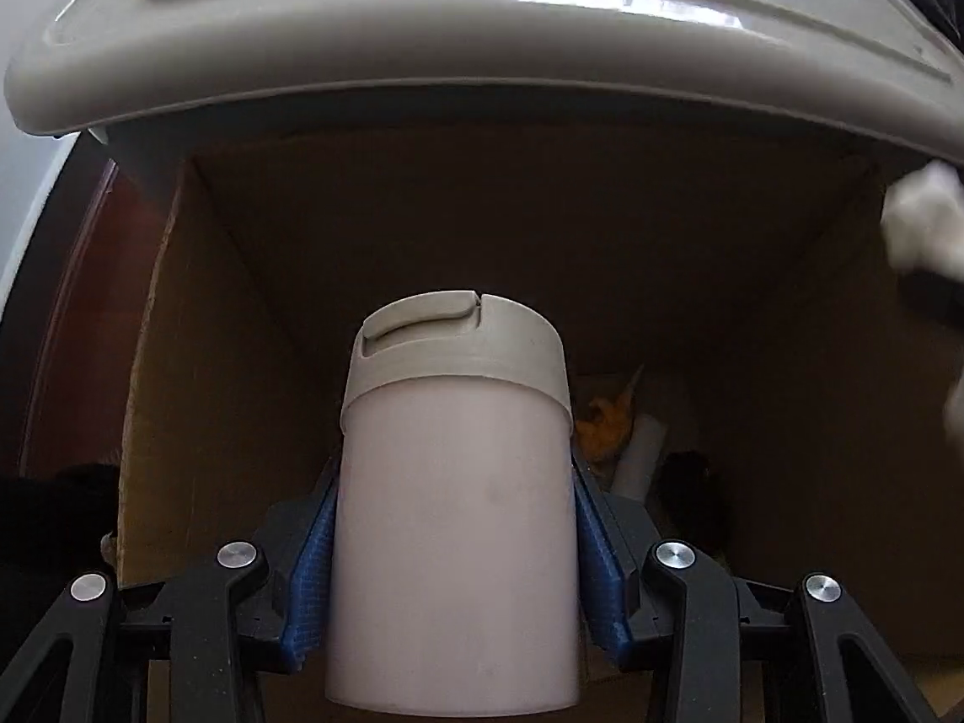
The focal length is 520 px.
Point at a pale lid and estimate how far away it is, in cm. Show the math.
Position in the image: (434, 331)
Endpoints: (353, 352), (563, 353)
Size in pixels = √((563 − 353)² + (353 − 352)²) = 210 px
Physical size ≈ 4.3 cm
Distance from the camera = focal length × physical size / size in pixels = 520 × 4.3 / 210 = 10.6 cm
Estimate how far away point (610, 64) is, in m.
0.160
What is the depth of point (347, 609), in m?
0.079
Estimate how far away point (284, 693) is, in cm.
22.4
